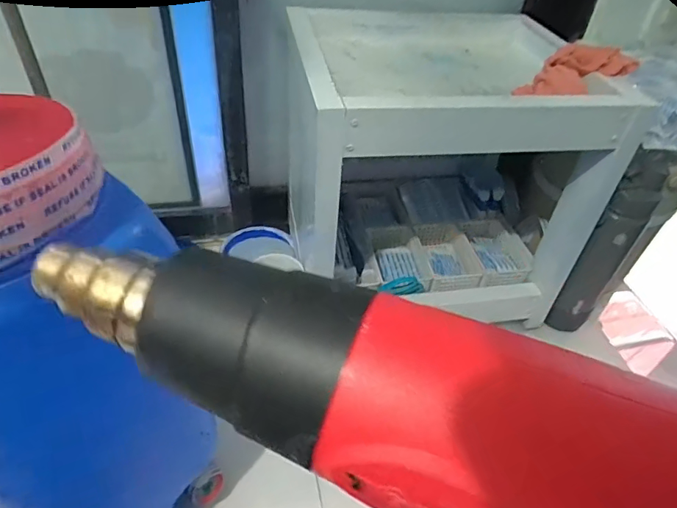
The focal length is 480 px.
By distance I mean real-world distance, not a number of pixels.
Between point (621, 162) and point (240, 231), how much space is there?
0.56 meters

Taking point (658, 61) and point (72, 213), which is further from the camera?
point (658, 61)

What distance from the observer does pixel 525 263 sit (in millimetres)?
701

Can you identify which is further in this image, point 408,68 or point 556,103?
point 408,68

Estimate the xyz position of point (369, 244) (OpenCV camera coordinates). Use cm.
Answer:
(4.5, -1.4, 69.5)

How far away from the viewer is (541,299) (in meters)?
0.69

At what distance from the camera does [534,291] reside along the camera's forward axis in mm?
679

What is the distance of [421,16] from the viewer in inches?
28.02

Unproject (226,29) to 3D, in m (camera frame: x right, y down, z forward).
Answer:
(-0.142, -0.284, 0.614)

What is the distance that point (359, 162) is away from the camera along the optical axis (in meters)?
0.85

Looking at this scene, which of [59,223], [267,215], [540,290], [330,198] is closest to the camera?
[59,223]

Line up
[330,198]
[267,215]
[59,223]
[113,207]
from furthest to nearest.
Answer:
[267,215]
[330,198]
[113,207]
[59,223]

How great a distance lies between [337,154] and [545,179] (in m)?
0.40

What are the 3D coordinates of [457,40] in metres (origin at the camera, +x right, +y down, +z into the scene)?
(0.169, -0.302, 0.678)

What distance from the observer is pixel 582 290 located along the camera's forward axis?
666 mm

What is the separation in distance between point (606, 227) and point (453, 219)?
226mm

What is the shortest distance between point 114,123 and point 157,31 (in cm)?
14.7

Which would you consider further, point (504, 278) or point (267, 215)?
point (267, 215)

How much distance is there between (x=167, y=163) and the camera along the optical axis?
2.383ft

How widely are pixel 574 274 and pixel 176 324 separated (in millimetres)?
618

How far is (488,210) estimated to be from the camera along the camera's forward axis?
76.4cm

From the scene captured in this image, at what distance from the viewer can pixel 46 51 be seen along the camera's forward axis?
1.964 ft

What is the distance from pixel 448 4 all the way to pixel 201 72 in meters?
0.38
